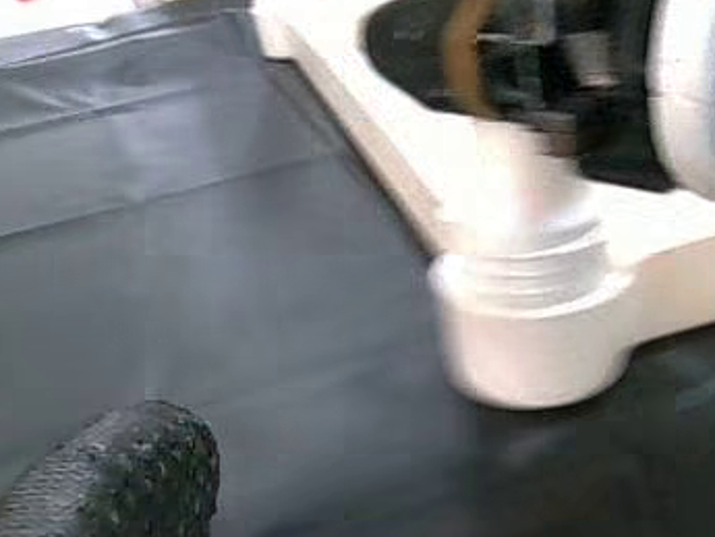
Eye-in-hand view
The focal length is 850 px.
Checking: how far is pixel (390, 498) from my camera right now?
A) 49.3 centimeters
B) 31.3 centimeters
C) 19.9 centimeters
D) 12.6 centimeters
C)
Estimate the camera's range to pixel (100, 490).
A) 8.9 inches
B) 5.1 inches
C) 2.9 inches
C)
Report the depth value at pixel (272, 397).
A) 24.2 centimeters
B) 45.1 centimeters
A)
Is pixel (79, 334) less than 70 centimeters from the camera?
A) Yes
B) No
A)
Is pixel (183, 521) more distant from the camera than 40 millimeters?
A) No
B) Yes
B)
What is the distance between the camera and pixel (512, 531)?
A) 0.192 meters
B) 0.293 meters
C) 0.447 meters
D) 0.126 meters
A)
